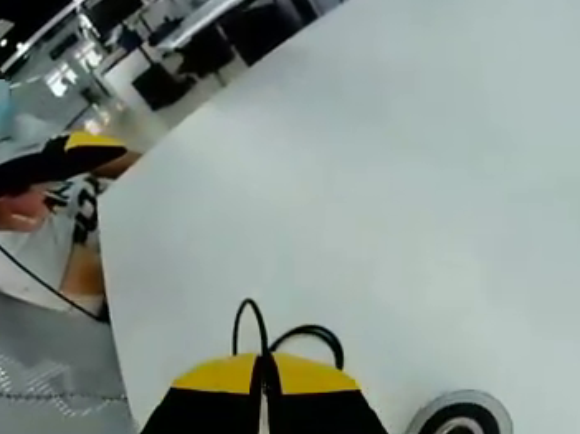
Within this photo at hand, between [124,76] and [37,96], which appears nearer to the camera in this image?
[124,76]

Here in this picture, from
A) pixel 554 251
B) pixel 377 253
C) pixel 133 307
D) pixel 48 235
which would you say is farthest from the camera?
pixel 48 235

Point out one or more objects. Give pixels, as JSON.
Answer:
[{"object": "thin black rubber ring", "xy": [296, 332]}]

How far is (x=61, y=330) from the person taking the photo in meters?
0.238

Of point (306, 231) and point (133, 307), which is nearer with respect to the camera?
point (306, 231)

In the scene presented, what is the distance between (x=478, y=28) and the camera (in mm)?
275

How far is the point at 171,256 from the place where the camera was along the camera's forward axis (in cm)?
28.0

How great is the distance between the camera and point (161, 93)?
2907mm

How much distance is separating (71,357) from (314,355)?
0.201 meters

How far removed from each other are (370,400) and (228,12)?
0.587 m

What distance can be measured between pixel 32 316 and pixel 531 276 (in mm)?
340

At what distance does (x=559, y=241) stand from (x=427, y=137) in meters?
0.119

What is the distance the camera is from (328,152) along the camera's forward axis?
26.8 cm

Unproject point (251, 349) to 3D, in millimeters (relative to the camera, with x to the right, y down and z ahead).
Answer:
(-20, 74, 185)

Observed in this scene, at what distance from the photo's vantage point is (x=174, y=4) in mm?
3248

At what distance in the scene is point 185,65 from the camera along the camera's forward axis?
9.369 feet

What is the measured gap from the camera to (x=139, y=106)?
290.1cm

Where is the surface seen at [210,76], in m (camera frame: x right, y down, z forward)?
(-0.702, -1.244, 2.875)
